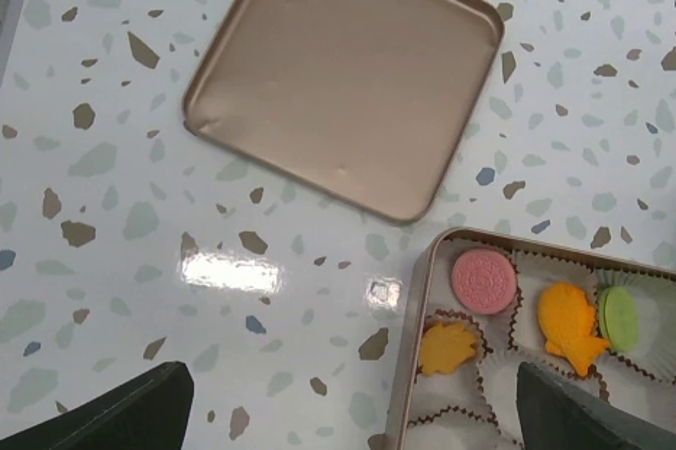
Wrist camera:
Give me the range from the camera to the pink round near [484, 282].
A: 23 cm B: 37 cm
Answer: B: 37 cm
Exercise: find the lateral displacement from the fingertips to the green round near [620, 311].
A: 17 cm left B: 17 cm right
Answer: B: 17 cm right
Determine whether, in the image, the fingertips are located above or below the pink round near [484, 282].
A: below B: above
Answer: A: below
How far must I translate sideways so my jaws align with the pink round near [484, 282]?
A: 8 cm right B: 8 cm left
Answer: A: 8 cm right
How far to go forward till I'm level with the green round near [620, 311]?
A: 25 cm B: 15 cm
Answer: B: 15 cm
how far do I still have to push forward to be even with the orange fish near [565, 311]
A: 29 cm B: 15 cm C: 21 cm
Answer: B: 15 cm
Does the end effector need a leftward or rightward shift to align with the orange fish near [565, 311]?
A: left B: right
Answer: B: right
